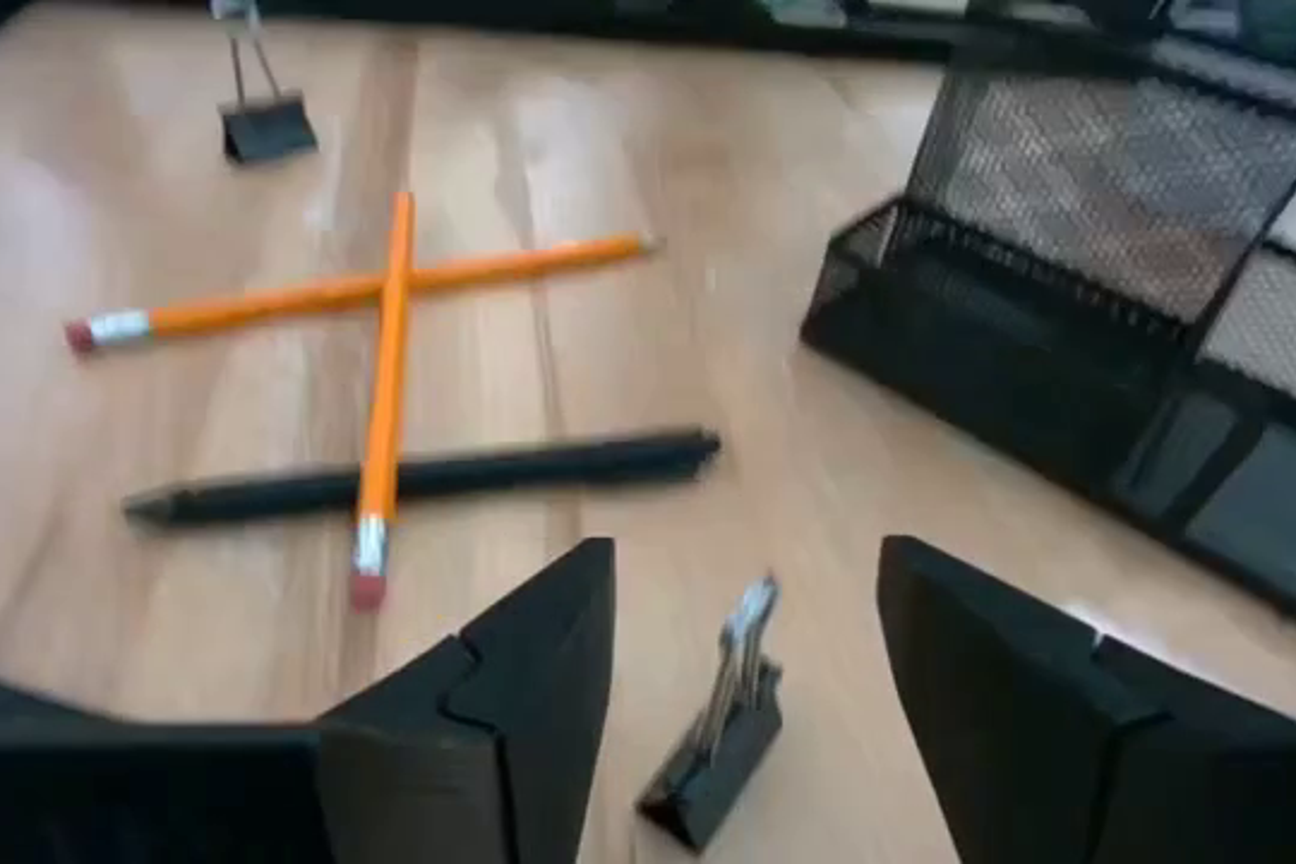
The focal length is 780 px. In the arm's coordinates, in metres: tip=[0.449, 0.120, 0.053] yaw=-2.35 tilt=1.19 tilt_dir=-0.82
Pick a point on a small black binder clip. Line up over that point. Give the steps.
Small black binder clip: at (721, 718)
Spot straight below the gripper: (709, 702)
Gap right in the picture ≈ 0.002 m
Gap up in the picture ≈ -0.002 m
Picture right, in the arm's axes = (cos(yaw), sin(yaw)) = (cos(-2.35), sin(-2.35)) = (-0.703, -0.711)
Picture up, in the arm's axes = (-sin(yaw), cos(yaw)) = (0.711, -0.703)
Move = gap right × picture right + gap up × picture up = 0.002 × (-0.703, -0.711) + (-0.002) × (0.711, -0.703) = (-0.003, 0.000) m
New position = tip + move = (0.449, 0.120) + (-0.003, 0.000) = (0.446, 0.120) m
Length of the move = √((-0.003)² + 0.000²) = 0.003 m
Lined up already (within 0.02 m)? 0.003 < 0.02, so yes
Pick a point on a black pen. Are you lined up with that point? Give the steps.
Black pen: at (430, 471)
Spot straight below the gripper: (709, 702)
Gap right in the picture ≈ -0.065 m
Gap up in the picture ≈ 0.067 m
Picture right, in the arm's axes = (cos(yaw), sin(yaw)) = (cos(-2.35), sin(-2.35)) = (-0.703, -0.711)
Picture up, in the arm's axes = (-sin(yaw), cos(yaw)) = (0.711, -0.703)
Move = gap right × picture right + gap up × picture up = -0.065 × (-0.703, -0.711) + 0.067 × (0.711, -0.703) = (0.093, -0.001) m
New position = tip + move = (0.449, 0.120) + (0.093, -0.001) = (0.542, 0.119) m
Length of the move = √(0.093² + (-0.001)²) = 0.093 m
Lined up (within 0.02 m)? 0.093 ≥ 0.02, so no
